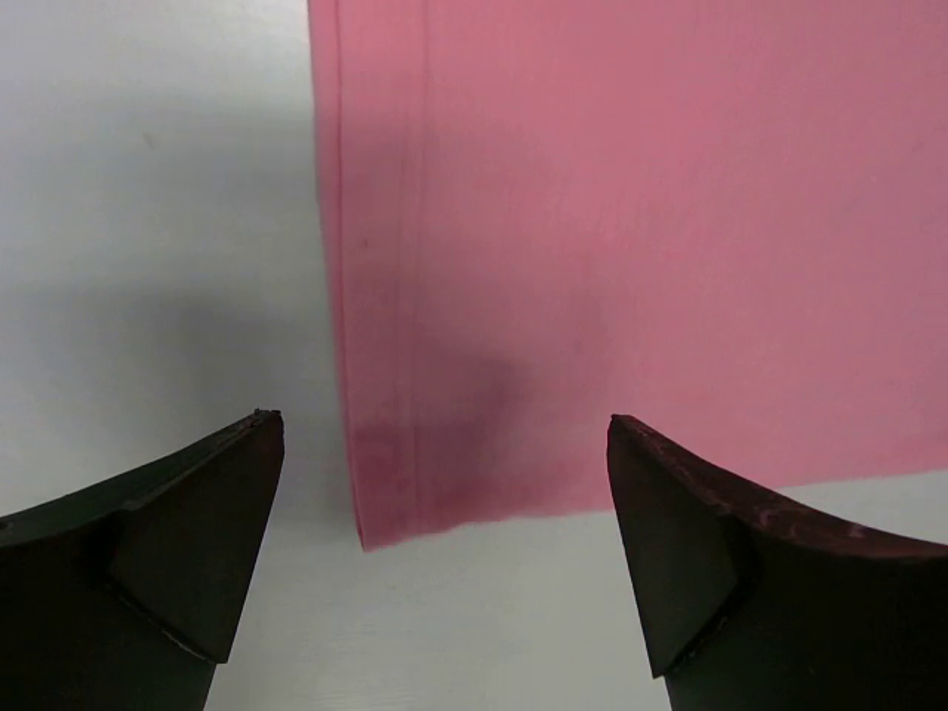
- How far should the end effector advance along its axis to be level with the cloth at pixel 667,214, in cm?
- 7.2 cm
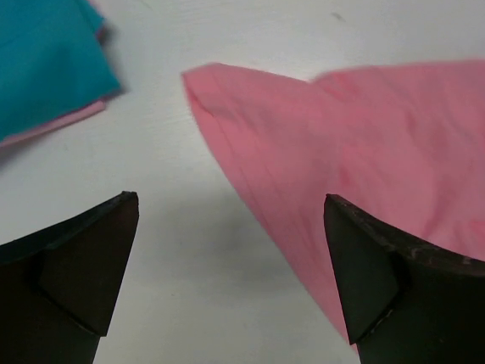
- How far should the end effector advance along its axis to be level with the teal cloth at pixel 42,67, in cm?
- 14.4 cm
